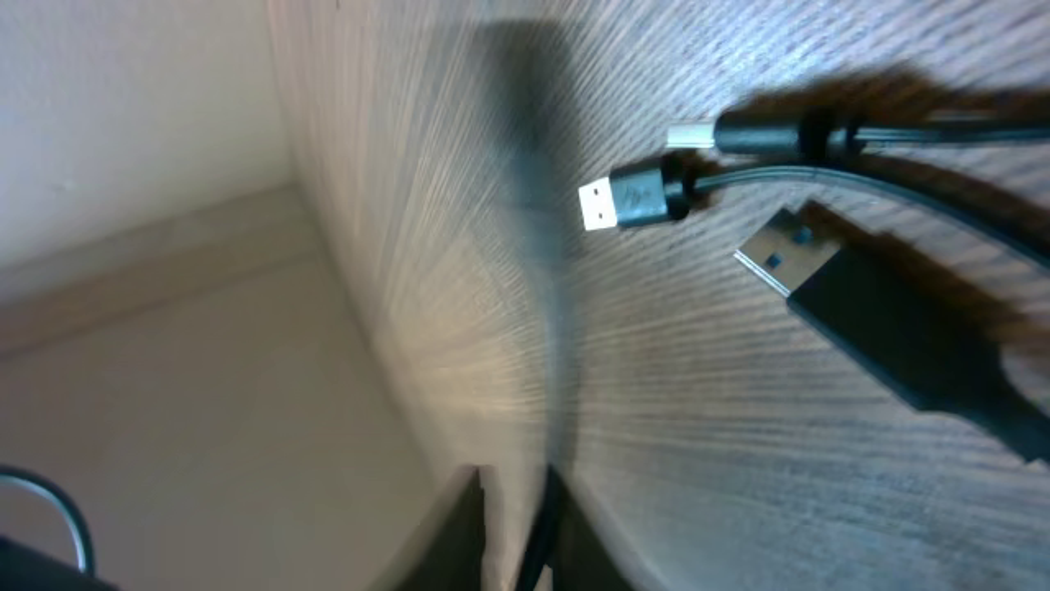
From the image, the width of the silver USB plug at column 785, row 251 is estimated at 12 millimeters.
